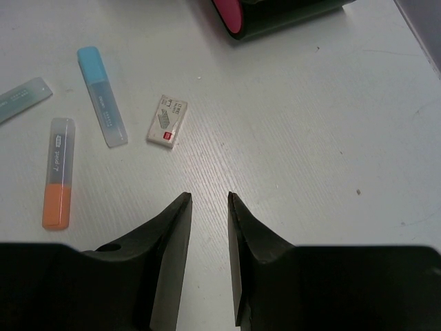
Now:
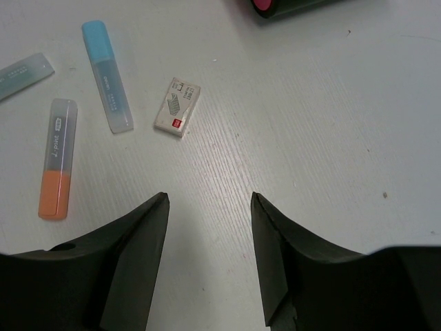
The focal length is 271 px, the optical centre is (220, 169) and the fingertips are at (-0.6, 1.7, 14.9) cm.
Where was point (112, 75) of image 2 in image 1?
[106, 95]
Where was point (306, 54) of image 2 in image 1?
[280, 69]
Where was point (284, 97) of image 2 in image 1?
[263, 108]
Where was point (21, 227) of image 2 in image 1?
[25, 238]
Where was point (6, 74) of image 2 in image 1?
[9, 98]
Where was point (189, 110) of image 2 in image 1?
[178, 123]
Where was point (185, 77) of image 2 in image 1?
[173, 94]
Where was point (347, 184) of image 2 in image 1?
[324, 184]
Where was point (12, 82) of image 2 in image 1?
[14, 104]
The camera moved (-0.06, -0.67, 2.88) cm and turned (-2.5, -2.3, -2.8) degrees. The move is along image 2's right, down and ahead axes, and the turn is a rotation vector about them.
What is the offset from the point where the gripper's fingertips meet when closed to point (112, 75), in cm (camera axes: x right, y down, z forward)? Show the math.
Same point in image 1: (106, 95)
Lens distortion: small
Without the rotation = (106, 95) rotated by (2.5, 2.3, 2.8) degrees = (121, 78)
Parallax in x = 121 - 112 = 9 px, too small to triangulate
Depth ≈ 27.3 cm
Right of the camera ≈ -11.0 cm
Down from the camera ≈ -9.6 cm
From the fingertips = (right, down, depth) - fingertips = (-11.0, -9.6, 27.3) - (-0.6, 1.7, 14.9) = (-10.4, -11.3, 12.4) cm
Between the fingers? no
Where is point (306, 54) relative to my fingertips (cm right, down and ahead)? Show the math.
Same point in image 1: (280, 69)
Lens distortion: small
Without the rotation = (280, 69) rotated by (2.5, 2.3, 2.8) degrees = (298, 58)
Parallax in x = 298 - 306 = -8 px, too small to triangulate
Depth ≈ 32.5 cm
Right of the camera ≈ 10.5 cm
Down from the camera ≈ -14.0 cm
From the fingertips = (right, down, depth) - fingertips = (10.5, -14.0, 32.5) - (-0.6, 1.7, 14.9) = (11.1, -15.7, 17.6) cm
Between the fingers? no
